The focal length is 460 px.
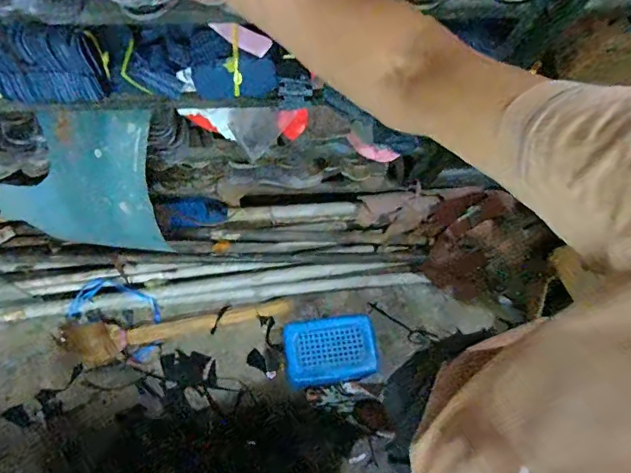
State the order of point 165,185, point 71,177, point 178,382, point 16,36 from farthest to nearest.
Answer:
point 178,382 > point 165,185 > point 71,177 > point 16,36

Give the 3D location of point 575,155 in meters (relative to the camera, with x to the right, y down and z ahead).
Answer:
(0.130, -0.041, 0.242)

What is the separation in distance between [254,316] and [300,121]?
0.62 m

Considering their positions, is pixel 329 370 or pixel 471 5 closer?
pixel 471 5

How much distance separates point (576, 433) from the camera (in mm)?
258

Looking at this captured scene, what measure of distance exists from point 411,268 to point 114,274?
0.90 m

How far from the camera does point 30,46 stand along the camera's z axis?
69.1cm

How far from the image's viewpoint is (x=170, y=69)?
2.597 feet

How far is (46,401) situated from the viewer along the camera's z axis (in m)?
1.28

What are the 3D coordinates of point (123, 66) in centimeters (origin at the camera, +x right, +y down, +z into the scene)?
(-33.0, -29.3, 77.3)

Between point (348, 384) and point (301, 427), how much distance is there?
0.615ft

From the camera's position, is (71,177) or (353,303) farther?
(353,303)

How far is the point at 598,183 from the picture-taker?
23.2cm

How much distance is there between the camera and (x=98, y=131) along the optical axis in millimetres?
931

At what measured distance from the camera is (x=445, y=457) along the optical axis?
0.43m

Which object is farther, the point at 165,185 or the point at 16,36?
the point at 165,185

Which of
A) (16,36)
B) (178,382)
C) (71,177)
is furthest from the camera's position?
(178,382)

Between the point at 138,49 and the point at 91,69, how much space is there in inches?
3.30

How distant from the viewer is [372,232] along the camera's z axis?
1.41 m

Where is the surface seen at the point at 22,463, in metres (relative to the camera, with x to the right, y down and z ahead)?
(-0.796, 0.616, 1.202)

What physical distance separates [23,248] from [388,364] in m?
1.16

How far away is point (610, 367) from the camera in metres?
0.24

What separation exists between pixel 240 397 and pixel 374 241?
620 millimetres
